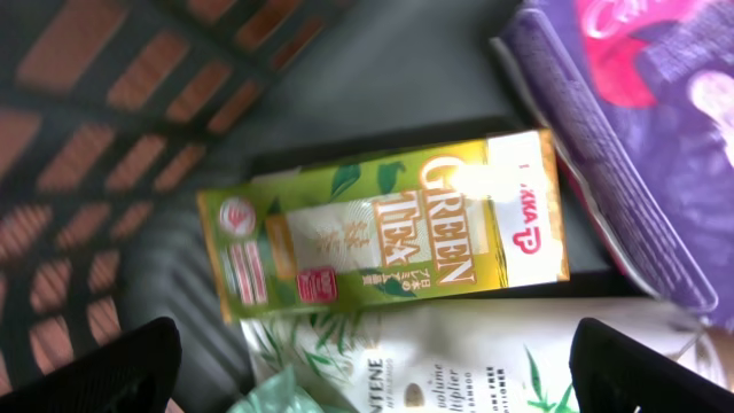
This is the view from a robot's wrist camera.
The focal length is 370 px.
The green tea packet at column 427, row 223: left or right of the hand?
right
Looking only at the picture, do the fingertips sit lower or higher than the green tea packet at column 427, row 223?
lower
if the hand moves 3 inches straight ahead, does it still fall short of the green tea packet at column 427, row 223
no
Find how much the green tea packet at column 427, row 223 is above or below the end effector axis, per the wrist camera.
up by 0.4 inches
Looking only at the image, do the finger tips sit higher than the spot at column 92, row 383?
yes
